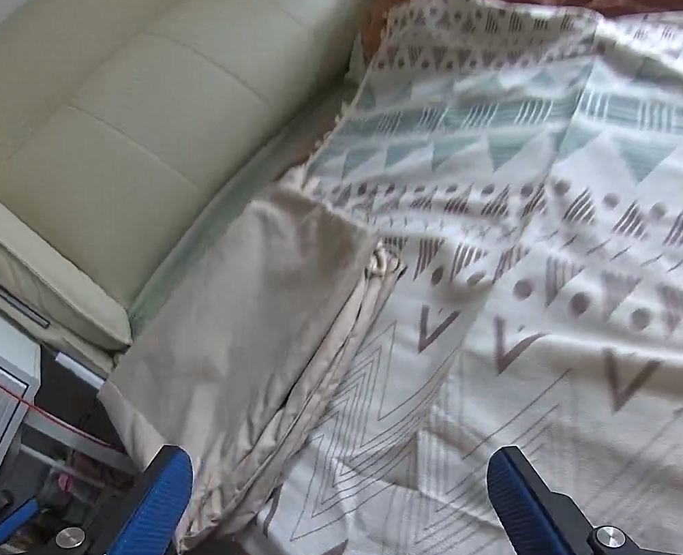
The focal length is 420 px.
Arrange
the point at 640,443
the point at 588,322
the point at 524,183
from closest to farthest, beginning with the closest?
the point at 640,443, the point at 588,322, the point at 524,183

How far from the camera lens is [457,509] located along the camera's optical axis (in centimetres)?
25.6

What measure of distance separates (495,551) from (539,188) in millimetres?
370

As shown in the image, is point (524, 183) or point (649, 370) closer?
point (649, 370)

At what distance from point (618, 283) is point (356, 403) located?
25.8 cm

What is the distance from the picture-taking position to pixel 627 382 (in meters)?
0.254

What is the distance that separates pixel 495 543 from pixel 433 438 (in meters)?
0.101

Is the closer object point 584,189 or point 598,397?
point 598,397

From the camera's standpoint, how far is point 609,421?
0.797 feet

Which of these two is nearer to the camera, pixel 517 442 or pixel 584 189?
pixel 517 442

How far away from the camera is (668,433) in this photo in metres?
0.211

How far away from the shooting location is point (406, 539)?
10.11 inches

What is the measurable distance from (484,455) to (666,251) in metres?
0.248

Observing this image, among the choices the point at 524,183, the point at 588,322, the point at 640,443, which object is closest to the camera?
the point at 640,443

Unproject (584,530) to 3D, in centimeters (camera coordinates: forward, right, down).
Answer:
(7.2, 5.5, 5.4)

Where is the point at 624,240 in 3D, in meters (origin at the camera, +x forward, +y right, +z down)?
(0.337, 0.262, -0.044)

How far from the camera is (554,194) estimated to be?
1.377ft

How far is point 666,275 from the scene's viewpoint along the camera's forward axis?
28.9 centimetres

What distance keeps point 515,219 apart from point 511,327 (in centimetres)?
13.6

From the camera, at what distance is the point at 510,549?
0.705 ft

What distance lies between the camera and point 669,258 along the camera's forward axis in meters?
0.297

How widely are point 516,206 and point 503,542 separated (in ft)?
1.110

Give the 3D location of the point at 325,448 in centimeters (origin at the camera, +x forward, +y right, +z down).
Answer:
(35.0, -1.4, 14.7)
